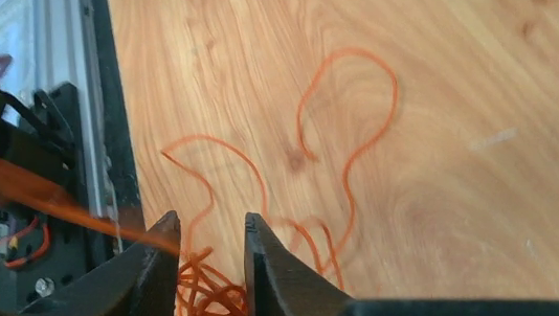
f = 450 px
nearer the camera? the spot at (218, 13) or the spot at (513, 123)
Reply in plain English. The nearer one is the spot at (513, 123).
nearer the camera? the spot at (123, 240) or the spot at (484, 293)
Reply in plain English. The nearer one is the spot at (484, 293).
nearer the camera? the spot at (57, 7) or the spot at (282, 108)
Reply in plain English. The nearer one is the spot at (282, 108).
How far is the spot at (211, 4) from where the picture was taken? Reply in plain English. Depth: 14.5 inches.
